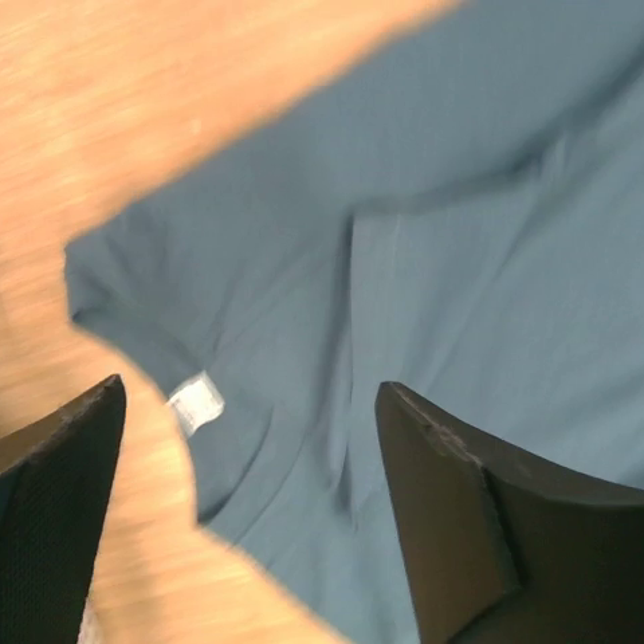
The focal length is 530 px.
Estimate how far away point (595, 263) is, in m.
0.296
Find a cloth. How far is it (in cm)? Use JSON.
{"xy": [460, 227], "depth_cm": 29.7}
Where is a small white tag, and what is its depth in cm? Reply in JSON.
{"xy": [195, 401], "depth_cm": 33.1}
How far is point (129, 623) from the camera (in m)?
0.373
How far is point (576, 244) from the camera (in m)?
0.294
